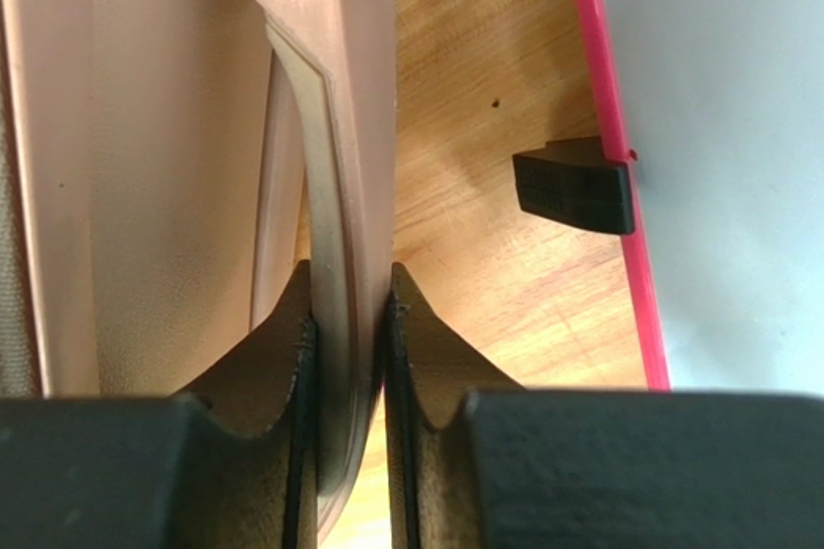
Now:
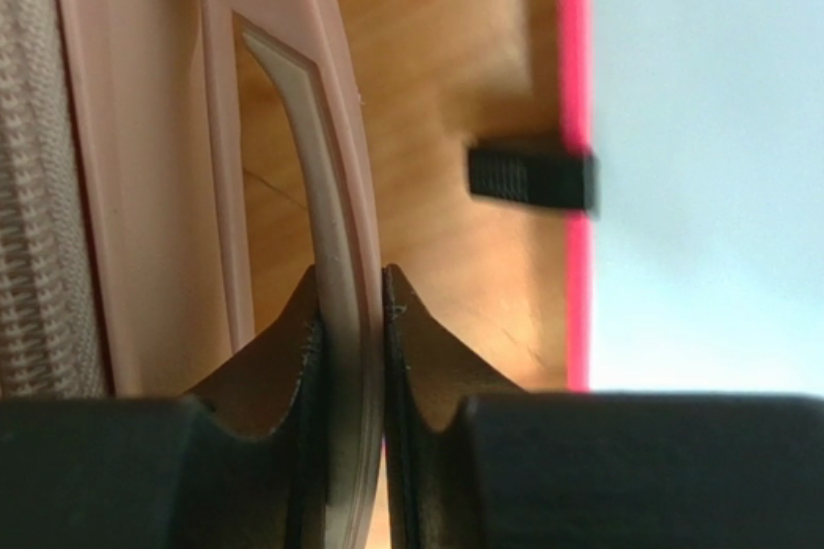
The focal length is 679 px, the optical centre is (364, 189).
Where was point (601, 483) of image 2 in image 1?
on the gripper
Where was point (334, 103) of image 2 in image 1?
moved
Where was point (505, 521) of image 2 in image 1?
on the gripper
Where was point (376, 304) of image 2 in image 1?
on the gripper
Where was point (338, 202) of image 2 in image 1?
moved
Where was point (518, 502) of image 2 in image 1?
on the gripper
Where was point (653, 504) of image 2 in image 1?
on the gripper
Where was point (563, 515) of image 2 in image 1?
on the gripper
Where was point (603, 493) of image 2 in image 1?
on the gripper
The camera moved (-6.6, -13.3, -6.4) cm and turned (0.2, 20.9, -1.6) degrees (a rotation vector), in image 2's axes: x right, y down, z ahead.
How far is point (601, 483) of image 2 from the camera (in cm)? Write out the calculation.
In image 1: it moves with the camera, so can't triangulate
Estimated depth ≈ 3.2 cm
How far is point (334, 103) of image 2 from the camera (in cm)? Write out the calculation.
In image 1: it moved, so can't triangulate
Estimated depth ≈ 9.8 cm
